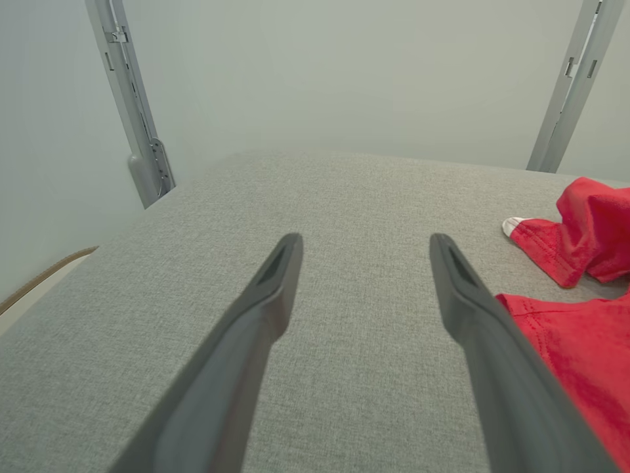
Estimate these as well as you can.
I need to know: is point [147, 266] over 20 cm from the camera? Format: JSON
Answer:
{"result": true}
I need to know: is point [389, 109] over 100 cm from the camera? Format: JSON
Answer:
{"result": false}
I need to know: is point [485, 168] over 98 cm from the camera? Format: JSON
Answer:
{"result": false}
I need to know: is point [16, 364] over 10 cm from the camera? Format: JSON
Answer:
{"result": true}
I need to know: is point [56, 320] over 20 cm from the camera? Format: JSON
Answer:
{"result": true}
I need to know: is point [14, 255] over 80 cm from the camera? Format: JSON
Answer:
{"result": false}
